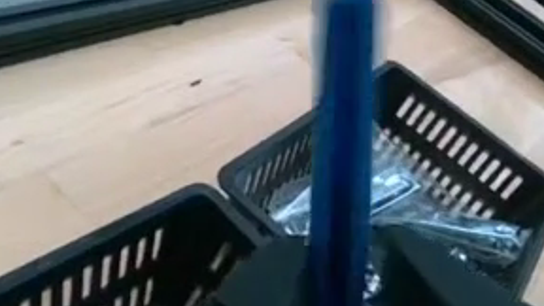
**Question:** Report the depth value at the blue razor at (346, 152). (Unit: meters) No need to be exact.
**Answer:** 0.10 meters

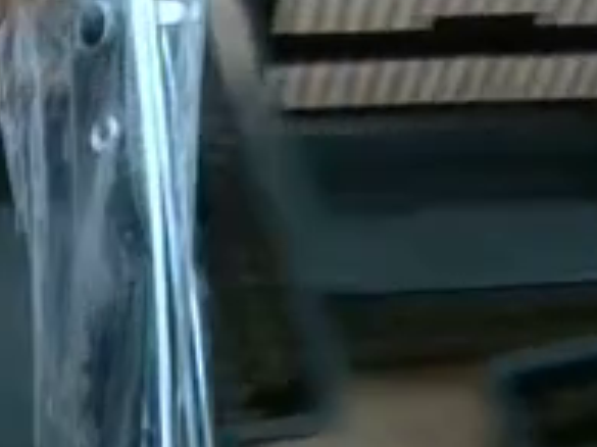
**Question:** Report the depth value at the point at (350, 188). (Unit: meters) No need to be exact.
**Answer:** 0.30 meters

